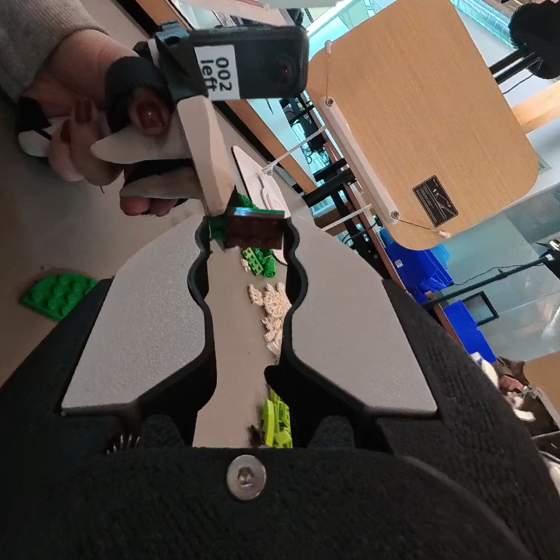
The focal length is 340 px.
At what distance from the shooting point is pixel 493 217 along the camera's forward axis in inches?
152.33

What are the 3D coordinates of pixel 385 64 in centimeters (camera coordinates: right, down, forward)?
(15.1, -31.8, 48.2)

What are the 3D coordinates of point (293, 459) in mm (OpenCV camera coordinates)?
(1, 27, 56)

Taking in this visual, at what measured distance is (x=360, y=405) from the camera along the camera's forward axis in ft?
0.22

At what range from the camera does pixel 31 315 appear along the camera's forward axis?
0.513ft

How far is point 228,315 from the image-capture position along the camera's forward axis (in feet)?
1.03

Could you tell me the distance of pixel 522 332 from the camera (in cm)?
347.8

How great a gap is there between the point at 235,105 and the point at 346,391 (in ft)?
2.03

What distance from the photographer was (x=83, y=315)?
8.0 centimetres

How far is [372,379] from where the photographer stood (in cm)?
7.3

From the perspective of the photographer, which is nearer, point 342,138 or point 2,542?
point 2,542

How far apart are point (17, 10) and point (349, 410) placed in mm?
243

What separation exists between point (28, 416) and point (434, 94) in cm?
59.2

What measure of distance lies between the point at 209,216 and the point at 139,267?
0.05m

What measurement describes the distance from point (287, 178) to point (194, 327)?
2.572 feet

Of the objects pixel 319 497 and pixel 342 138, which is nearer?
pixel 319 497

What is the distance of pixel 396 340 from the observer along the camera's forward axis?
8.1 cm

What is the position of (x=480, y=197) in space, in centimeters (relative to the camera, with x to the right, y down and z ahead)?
(29.4, -12.8, 52.9)

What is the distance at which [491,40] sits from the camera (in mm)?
3811

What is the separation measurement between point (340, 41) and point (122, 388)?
56.2cm
